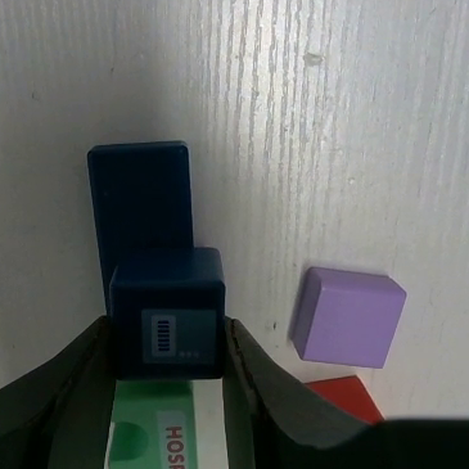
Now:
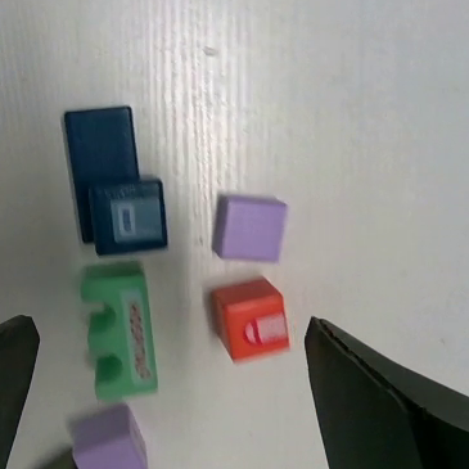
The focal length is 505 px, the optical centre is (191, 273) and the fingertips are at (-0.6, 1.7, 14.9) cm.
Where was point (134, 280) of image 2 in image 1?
[176, 399]
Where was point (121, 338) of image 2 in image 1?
[154, 468]
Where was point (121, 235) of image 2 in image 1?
[153, 356]
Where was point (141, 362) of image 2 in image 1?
out of view
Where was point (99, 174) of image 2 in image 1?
[134, 241]
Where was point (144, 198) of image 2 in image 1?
[193, 306]
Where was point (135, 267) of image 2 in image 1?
[179, 383]
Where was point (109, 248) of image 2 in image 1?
[135, 372]
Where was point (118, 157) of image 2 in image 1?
[164, 217]
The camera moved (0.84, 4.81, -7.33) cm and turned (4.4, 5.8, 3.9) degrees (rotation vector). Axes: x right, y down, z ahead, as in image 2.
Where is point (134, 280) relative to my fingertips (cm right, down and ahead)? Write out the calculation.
Match in image 1: (176, 399)
Lens distortion: small
With the camera's turn undone = (176, 399) rotated by (-4.4, -5.8, -3.9) degrees = (134, 445)
Parallax in y = 445 - 280 = 165 px
Pixels from centre = 445 - 273 = 172 px
Depth = (focal length × move down - pixels from centre × move ahead) / parallax = (505 × 4.81 - 172 × (-7.33)) / 165 = (2429.05 - (-1260.76)) / 165 = 3689.81 / 165 = 22.4 cm
Right of the camera = (x - centre x) × depth / focal length = (134 - 191) × 22.4 / 505 = -2.5 cm
Down from the camera = (y - centre y) × depth / focal length = (280 - 273) × 22.4 / 505 = 0.3 cm
Offset = (right, down, depth) - fingertips = (-2.5, 0.3, 22.4) - (-0.6, 1.7, 14.9) = (-1.9, -1.4, 7.5) cm
Would closing now pinch that exact spot? no
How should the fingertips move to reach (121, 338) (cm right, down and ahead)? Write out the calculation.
Match in image 1: (154, 468)
Lens distortion: small
With the camera's turn undone = (154, 468) rotated by (-4.4, -5.8, -3.9) degrees = (115, 521)
Parallax in y = 521 - 338 = 183 px
Pixels from centre = 521 - 273 = 248 px
Depth = (focal length × move down - pixels from centre × move ahead) / parallax = (505 × 4.81 - 248 × (-7.33)) / 183 = (2429.05 - (-1817.84)) / 183 = 4246.89 / 183 = 23.2 cm
Right of the camera = (x - centre x) × depth / focal length = (121 - 191) × 23.2 / 505 = -3.2 cm
Down from the camera = (y - centre y) × depth / focal length = (338 - 273) × 23.2 / 505 = 3.0 cm
Offset = (right, down, depth) - fingertips = (-3.2, 3.0, 23.2) - (-0.6, 1.7, 14.9) = (-2.6, 1.3, 8.3) cm
Would closing now pinch that exact spot? no
